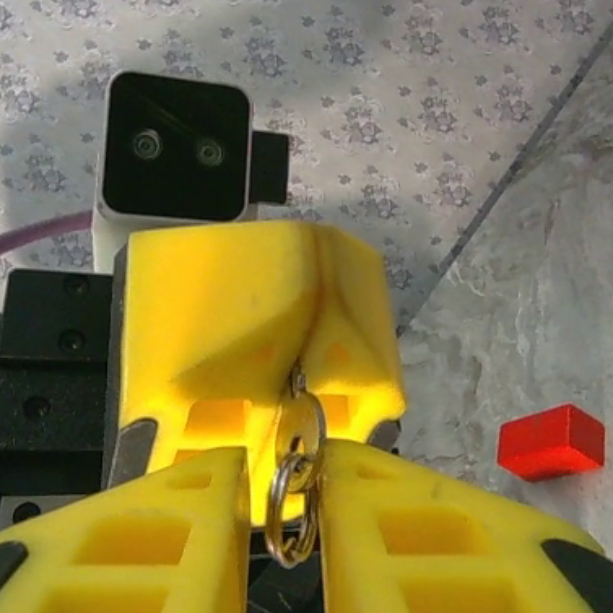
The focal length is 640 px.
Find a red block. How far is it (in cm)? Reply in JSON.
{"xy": [550, 443], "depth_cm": 38.4}
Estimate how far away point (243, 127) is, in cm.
19.0
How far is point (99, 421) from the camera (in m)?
0.153
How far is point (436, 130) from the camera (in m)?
0.713
